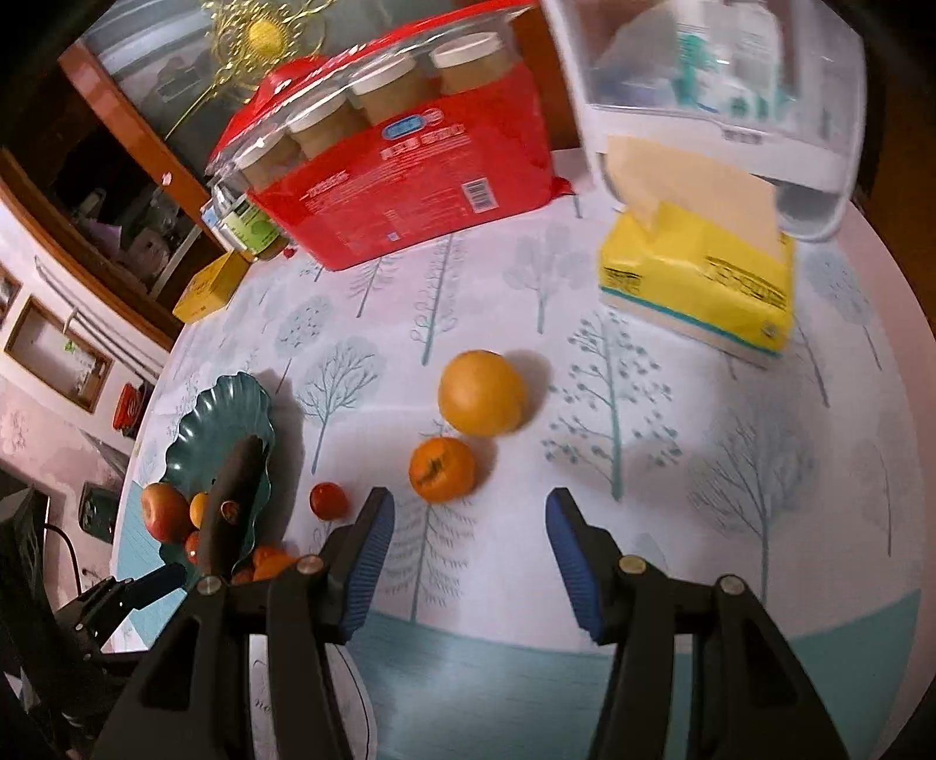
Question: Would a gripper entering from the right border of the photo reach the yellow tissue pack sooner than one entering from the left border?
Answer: yes

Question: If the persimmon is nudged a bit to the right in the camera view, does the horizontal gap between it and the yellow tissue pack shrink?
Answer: yes

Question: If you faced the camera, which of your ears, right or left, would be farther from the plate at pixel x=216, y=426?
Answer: left

